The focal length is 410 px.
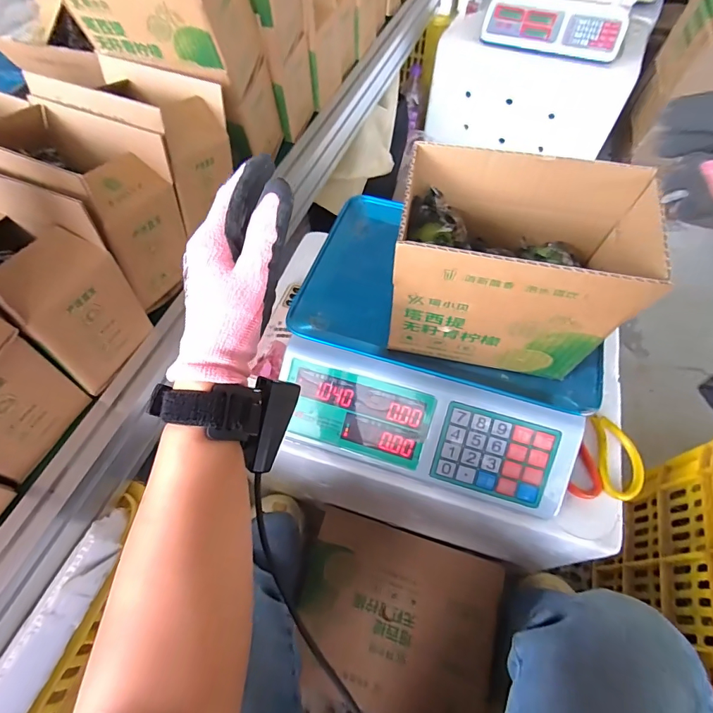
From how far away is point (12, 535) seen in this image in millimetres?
378

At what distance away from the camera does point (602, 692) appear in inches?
10.79

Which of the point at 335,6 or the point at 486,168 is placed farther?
the point at 335,6

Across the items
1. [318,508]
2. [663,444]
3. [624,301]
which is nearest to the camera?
[624,301]

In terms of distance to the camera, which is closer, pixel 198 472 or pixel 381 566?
pixel 198 472

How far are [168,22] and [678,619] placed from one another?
91.1 cm

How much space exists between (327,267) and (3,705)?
50.5 cm

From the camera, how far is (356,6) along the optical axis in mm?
769

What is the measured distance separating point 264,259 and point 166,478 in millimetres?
144

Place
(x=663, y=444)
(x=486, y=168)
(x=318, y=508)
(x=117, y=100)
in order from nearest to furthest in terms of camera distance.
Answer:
(x=486, y=168) → (x=117, y=100) → (x=318, y=508) → (x=663, y=444)

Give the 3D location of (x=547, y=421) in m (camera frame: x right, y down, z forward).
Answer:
(0.197, 0.067, 0.425)

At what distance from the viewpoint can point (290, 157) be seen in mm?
666

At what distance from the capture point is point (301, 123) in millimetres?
702

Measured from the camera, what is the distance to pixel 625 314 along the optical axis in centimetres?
30.3

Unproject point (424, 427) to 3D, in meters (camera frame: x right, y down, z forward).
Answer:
(0.074, 0.077, 0.448)

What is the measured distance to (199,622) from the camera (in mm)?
220

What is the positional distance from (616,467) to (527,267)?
1.080ft

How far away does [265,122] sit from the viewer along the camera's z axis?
24.19 inches

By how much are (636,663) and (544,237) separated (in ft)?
1.086

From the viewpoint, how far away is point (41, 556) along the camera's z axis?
1.259 ft

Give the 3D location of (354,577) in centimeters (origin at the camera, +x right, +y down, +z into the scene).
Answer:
(-0.3, 32.3, 60.0)

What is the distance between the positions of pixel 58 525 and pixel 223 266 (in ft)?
1.077
